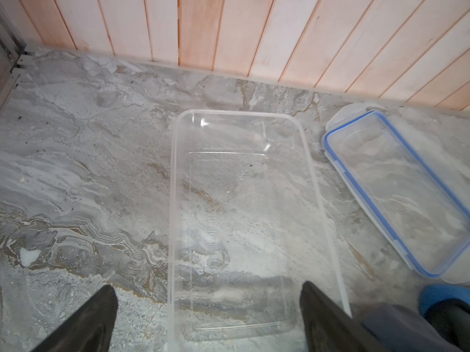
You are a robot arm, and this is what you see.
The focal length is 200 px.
Looking through the camera, the blue-rimmed lid is about thirty centimetres away.
The left/right displacement of the blue-rimmed lid relative to the tool tip is thirty-two centimetres right.
